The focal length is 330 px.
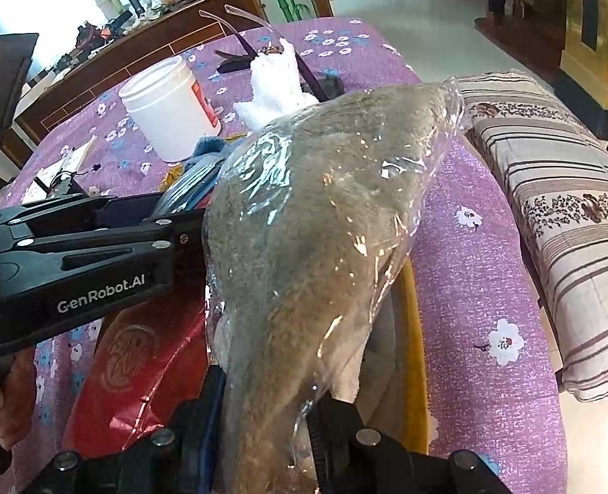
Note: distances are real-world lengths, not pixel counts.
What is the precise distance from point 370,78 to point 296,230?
33.9 cm

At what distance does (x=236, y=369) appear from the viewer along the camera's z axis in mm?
92

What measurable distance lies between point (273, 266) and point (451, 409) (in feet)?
0.403

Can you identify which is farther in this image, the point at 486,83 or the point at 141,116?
the point at 486,83

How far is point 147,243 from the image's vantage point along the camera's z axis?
0.110m

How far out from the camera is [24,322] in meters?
0.068

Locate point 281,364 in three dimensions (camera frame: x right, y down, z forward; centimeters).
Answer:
(-0.6, 3.2, 8.6)

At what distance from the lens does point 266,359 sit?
87mm

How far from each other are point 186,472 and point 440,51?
8.675ft

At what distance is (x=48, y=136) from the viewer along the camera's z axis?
0.679m

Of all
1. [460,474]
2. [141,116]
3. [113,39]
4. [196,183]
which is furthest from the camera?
[113,39]

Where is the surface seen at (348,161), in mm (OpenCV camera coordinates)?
(15, -29, 108)

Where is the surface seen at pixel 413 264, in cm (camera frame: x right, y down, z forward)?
(6.9, 1.0, 20.1)

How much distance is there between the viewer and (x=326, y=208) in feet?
0.327

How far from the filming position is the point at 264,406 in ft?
0.268

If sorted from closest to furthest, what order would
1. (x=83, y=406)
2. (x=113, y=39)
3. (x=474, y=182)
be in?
(x=83, y=406) < (x=474, y=182) < (x=113, y=39)

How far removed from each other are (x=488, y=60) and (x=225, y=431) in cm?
263.5

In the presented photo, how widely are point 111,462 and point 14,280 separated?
62mm

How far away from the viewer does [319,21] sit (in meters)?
0.561

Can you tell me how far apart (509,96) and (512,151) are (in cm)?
22.6

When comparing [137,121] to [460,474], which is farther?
[137,121]

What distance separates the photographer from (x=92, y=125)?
1.876ft

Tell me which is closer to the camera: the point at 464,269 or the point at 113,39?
the point at 464,269
